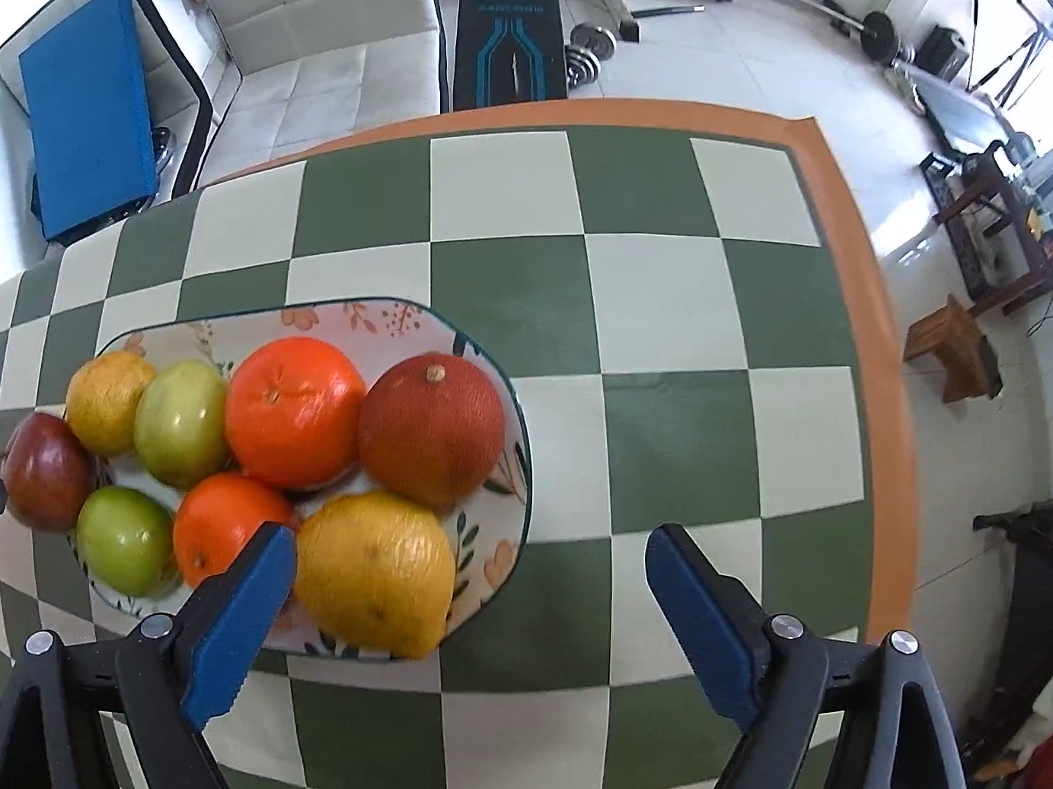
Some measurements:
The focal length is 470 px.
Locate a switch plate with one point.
No switch plate in view, so I can't say.
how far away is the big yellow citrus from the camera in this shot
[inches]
~5.6 in
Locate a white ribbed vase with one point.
I don't see a white ribbed vase.
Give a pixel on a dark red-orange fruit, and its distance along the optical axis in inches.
column 431, row 429, 6.2 in
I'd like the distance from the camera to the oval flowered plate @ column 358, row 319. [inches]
~8.2 in
